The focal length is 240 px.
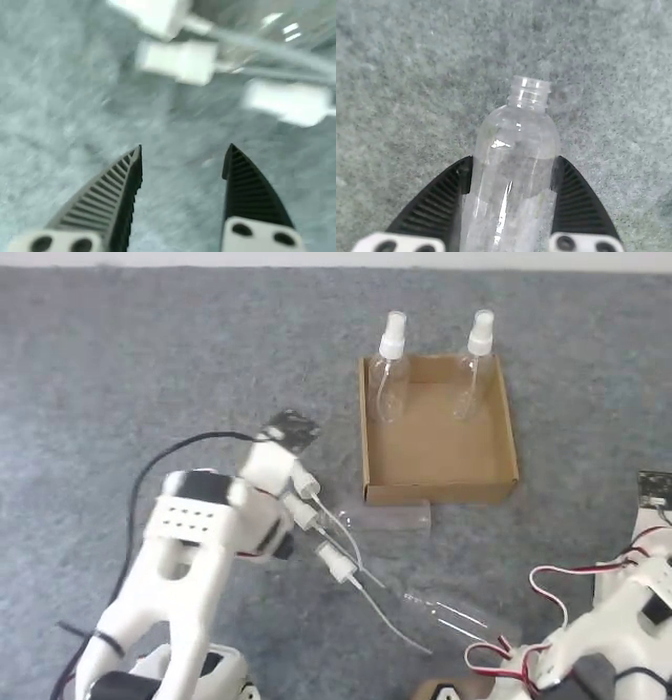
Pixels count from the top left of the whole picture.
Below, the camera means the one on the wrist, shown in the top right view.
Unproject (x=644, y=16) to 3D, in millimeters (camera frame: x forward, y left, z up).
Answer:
(141, -84, 64)

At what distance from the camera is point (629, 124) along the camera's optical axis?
15.6 cm

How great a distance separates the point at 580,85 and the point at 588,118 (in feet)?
0.072

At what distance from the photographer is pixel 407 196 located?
0.145 metres

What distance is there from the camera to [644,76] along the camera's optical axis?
0.150 meters

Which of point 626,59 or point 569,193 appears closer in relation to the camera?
point 569,193

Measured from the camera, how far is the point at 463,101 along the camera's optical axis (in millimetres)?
136

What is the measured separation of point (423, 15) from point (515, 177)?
0.328 feet

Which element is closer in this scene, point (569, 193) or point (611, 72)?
point (569, 193)

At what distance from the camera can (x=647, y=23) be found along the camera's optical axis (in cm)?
14.2

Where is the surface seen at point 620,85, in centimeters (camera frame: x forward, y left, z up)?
(14.9, -7.3, 2.5)

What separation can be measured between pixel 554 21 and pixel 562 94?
0.042 m

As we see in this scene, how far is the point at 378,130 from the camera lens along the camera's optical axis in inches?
5.25

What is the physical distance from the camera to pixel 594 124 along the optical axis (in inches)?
6.00

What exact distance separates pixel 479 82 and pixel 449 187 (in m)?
0.061

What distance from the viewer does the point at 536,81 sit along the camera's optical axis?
139mm
